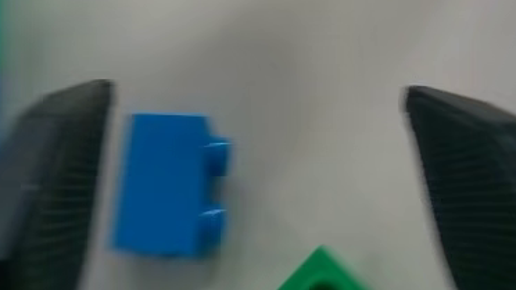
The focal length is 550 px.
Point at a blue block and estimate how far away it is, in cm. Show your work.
Position in the image: (169, 217)
Opposite edges: (168, 256), (176, 116)
Apparent size = √((176 − 168)² + (256 − 116)²) = 140 px
Actual size ≈ 3.2 cm
Depth = focal length × actual size ÷ apparent size = 550 × 3.2 ÷ 140 = 12.6 cm
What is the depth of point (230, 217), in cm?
13.7
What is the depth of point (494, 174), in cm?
7.2
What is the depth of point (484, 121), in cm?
7.8
